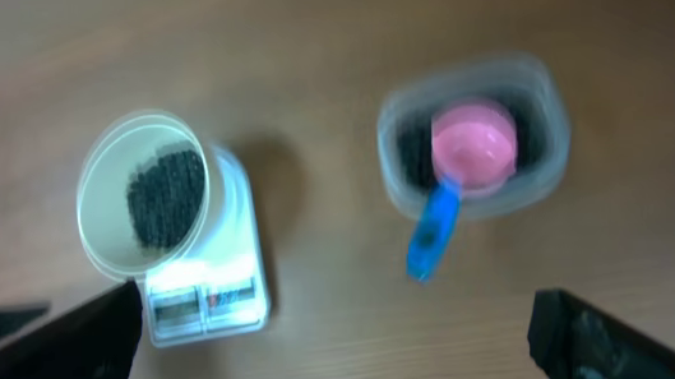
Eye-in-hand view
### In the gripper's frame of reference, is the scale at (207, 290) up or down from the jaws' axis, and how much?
10.5 inches down

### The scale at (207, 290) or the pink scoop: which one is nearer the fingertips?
The pink scoop

